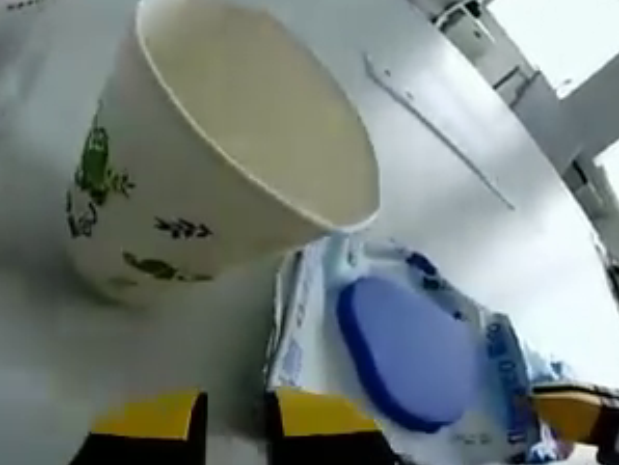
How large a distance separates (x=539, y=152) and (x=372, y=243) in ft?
3.60

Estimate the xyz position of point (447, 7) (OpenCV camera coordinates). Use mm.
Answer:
(1127, -1686, 2955)

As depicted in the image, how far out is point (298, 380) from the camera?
0.15m

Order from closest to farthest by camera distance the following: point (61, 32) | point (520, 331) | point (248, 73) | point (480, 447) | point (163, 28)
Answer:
point (163, 28), point (248, 73), point (61, 32), point (480, 447), point (520, 331)

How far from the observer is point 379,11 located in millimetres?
594

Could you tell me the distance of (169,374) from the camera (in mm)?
130

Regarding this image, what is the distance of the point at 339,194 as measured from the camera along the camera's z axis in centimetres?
10.8

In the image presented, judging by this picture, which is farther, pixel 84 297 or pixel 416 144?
pixel 416 144

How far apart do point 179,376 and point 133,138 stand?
84 millimetres

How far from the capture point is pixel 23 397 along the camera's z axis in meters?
0.09

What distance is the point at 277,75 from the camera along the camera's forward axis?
0.391 ft

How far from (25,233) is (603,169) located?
10.348ft

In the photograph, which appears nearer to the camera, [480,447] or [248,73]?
[248,73]

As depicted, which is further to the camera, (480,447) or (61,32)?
(480,447)

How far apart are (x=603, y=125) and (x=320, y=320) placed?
10.632ft

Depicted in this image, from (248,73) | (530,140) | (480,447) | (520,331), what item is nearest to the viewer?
(248,73)

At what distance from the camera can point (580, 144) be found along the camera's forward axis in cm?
154.8

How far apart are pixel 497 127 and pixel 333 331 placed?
720mm

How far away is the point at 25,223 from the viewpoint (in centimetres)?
11.7

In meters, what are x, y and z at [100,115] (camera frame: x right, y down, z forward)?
(-0.047, -0.027, 0.090)

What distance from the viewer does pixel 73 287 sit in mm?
120

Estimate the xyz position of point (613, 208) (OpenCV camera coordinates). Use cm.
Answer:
(195.2, -10.6, 229.8)

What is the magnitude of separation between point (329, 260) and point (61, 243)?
0.12 meters
